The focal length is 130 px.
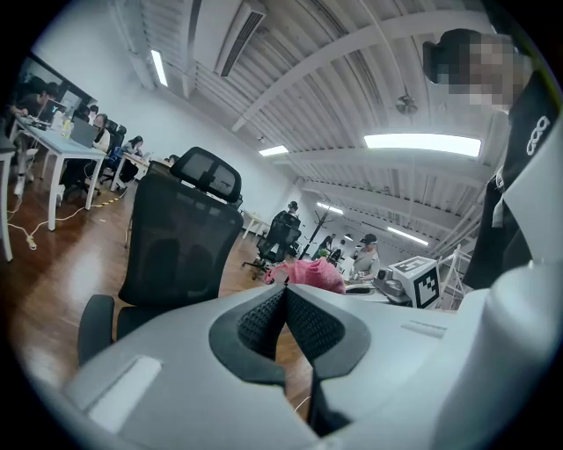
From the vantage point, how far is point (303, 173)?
4.571m

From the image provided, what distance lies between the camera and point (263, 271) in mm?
2402

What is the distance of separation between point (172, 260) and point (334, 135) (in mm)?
2845

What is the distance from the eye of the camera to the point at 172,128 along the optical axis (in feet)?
7.939

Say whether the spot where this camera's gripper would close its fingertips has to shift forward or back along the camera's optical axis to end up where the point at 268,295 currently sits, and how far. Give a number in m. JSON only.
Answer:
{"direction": "back", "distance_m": 0.023}

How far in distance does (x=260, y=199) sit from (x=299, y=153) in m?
1.974

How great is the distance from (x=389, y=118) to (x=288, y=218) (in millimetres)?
2015

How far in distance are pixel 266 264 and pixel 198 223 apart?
6.691 feet

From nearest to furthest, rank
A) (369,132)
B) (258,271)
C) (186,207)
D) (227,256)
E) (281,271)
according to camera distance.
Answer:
(281,271), (186,207), (227,256), (369,132), (258,271)

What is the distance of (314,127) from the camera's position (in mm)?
2213

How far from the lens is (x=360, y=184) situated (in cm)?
319.4

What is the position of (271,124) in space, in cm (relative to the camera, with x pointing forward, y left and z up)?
(274.4, 26.5, 230.2)

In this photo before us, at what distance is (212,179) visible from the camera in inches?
22.25

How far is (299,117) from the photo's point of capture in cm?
214.5

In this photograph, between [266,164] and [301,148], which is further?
[266,164]

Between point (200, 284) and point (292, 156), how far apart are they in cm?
381.0

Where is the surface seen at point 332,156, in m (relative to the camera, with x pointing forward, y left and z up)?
(2.529, -1.053, 1.369)

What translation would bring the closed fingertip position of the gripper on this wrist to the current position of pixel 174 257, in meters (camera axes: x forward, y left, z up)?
(0.329, 0.441, -0.094)

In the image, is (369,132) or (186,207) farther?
(369,132)

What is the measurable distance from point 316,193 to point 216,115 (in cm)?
415.8

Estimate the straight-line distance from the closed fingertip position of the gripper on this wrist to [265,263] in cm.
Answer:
237.6

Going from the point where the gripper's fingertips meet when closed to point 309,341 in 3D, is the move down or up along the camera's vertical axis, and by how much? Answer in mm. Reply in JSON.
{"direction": "down", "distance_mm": 30}

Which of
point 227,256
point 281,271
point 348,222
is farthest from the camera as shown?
point 348,222

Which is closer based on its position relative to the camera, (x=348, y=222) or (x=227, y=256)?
(x=227, y=256)

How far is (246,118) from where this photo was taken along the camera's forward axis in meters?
2.516

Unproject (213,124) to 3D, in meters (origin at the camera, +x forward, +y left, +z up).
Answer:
(2.983, 1.929, 2.710)

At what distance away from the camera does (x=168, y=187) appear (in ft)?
1.372
